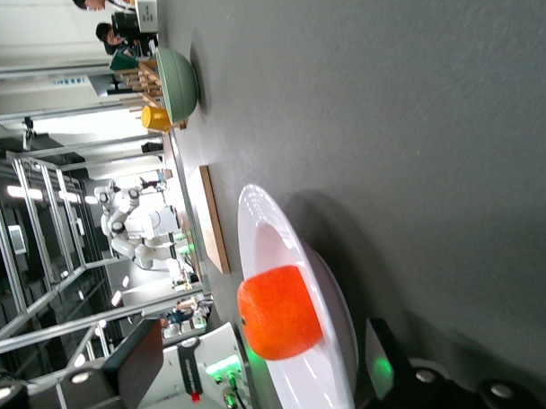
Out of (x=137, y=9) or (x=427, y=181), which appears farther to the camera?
(x=137, y=9)

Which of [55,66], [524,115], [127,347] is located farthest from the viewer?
[55,66]

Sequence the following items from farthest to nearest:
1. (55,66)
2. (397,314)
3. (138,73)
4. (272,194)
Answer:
(55,66), (138,73), (272,194), (397,314)

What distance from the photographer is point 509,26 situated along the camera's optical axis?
9.3cm

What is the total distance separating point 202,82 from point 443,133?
1.702 ft

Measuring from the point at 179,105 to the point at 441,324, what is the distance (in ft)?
1.89

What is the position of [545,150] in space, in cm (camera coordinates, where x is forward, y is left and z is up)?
(9.1, -7.3, 1.5)

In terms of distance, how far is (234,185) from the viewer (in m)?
0.50

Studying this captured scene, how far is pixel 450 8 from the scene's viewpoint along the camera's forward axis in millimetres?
109

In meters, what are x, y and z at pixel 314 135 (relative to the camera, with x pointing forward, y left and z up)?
(0.222, -0.027, 0.044)

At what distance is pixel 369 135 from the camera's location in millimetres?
165

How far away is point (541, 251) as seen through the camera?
9.7cm

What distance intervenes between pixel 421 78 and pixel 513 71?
0.04m

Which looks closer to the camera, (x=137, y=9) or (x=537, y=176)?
(x=537, y=176)

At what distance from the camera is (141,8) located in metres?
1.13

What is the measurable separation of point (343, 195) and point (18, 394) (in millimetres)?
164

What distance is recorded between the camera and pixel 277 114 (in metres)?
0.28

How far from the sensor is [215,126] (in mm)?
547

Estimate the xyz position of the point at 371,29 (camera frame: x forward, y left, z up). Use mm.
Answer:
(147, -42, 75)

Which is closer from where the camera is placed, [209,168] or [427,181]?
[427,181]

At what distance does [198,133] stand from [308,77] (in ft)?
1.86

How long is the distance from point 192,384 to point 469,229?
87.1 centimetres

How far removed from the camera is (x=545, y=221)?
95mm
